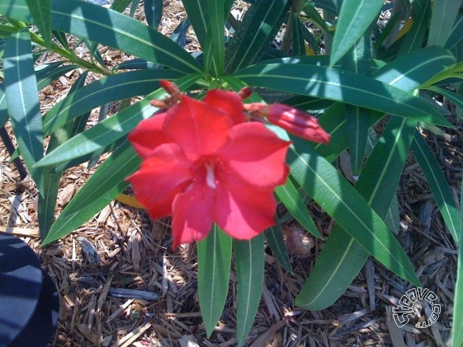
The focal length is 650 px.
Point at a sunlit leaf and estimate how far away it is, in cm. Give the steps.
Pixel: (213, 276)
Opposite edges: (208, 336), (216, 224)
Apparent size = √((216 - 208)² + (336 - 224)²) = 112 px
Real size ≈ 6.1 cm
Distance = focal length · real size / apparent size = 650 · 6.1 / 112 = 35.4 cm
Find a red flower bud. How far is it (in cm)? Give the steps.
Pixel: (291, 121)
Opposite edges: (245, 104), (330, 137)
Apparent size = √((330 - 245)² + (137 - 104)²) = 91 px
Real size ≈ 3.6 cm
Distance = focal length · real size / apparent size = 650 · 3.6 / 91 = 25.7 cm
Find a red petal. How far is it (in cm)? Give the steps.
Pixel: (161, 179)
Opposite edges: (148, 212), (177, 145)
Apparent size = √((177 - 148)² + (212 - 145)²) = 73 px
Real size ≈ 2.8 cm
Distance = focal length · real size / apparent size = 650 · 2.8 / 73 = 24.9 cm
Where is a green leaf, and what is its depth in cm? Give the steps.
Pixel: (340, 89)
Opposite edges: (235, 73), (451, 125)
Apparent size = √((451 - 235)² + (125 - 73)²) = 222 px
Real size ≈ 10.8 cm
Distance = focal length · real size / apparent size = 650 · 10.8 / 222 = 31.6 cm
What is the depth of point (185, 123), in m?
0.24
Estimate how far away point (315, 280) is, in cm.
34.7
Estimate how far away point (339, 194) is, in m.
0.31
